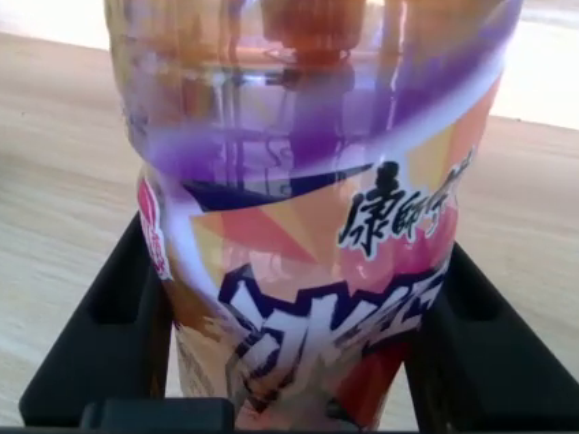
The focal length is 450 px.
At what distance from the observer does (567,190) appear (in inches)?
13.84

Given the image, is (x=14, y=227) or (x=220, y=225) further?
(x=14, y=227)

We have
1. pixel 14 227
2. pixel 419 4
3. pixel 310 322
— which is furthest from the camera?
pixel 14 227

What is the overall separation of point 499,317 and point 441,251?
0.017m

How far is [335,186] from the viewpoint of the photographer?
62mm

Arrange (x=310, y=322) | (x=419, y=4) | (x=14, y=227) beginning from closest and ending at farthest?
(x=419, y=4)
(x=310, y=322)
(x=14, y=227)

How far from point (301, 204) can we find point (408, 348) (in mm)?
46

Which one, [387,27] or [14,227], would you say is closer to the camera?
[387,27]

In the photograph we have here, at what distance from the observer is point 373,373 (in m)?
0.090

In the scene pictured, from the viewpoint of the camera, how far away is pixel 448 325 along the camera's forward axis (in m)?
0.082

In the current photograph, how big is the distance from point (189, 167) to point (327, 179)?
0.020 metres

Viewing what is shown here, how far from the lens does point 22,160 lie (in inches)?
13.42

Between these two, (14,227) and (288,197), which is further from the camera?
(14,227)

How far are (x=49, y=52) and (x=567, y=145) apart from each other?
1.789 ft

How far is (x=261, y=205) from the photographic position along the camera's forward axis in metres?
0.063

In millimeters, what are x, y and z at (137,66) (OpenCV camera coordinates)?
(-22, -21, 61)

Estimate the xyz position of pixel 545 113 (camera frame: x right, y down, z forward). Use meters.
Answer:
(0.237, -0.097, 0.439)

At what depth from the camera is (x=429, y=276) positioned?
0.261ft

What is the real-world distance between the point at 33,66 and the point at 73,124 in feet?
0.495

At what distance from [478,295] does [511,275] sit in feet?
0.716

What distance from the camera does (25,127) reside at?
379mm

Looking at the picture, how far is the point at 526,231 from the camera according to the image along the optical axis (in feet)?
1.030

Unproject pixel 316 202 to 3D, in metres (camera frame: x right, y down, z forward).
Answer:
(0.004, -0.002, 0.063)
